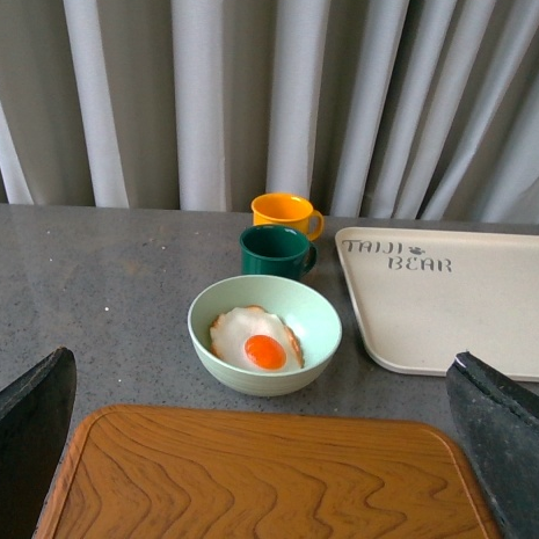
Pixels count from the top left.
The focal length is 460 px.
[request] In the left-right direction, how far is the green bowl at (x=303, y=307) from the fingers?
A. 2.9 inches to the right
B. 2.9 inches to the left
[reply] A
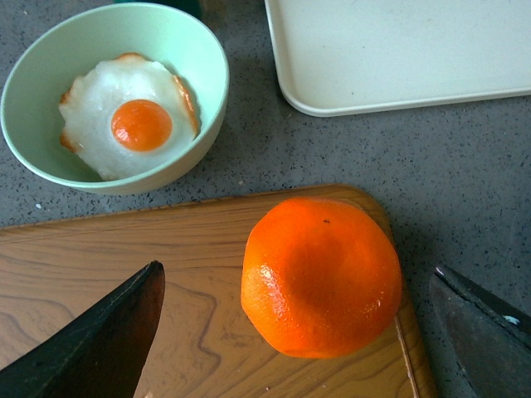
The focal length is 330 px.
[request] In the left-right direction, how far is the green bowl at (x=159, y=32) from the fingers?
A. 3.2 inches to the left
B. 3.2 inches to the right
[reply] A
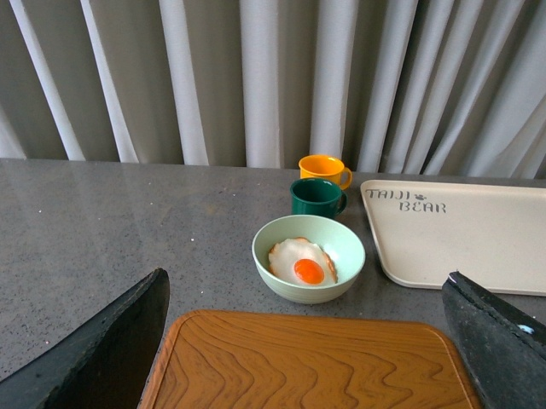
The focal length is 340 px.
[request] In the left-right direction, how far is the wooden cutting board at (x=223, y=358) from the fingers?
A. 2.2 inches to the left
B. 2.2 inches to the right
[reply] A
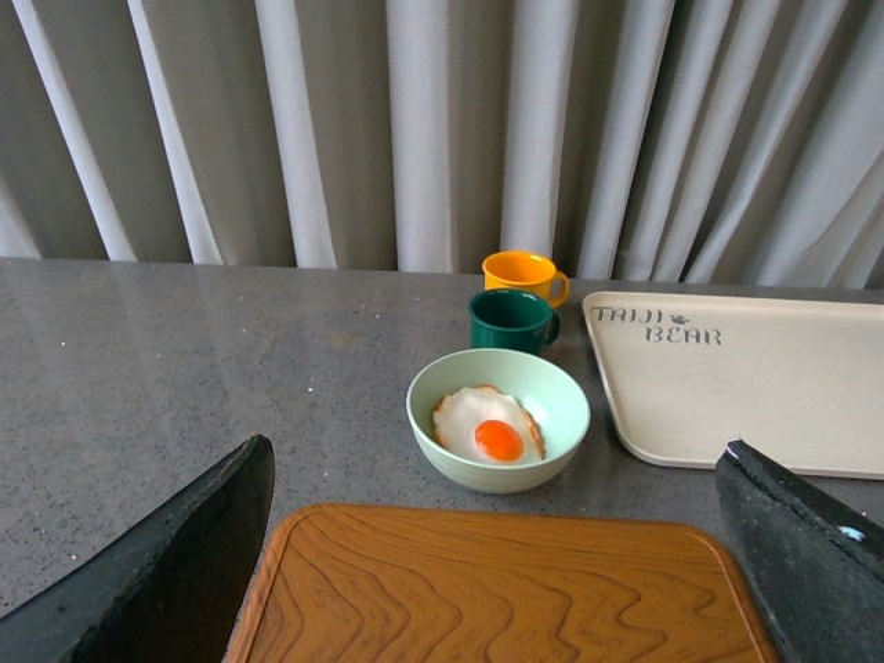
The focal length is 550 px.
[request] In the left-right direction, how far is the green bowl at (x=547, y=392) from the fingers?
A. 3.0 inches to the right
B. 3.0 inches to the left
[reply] A
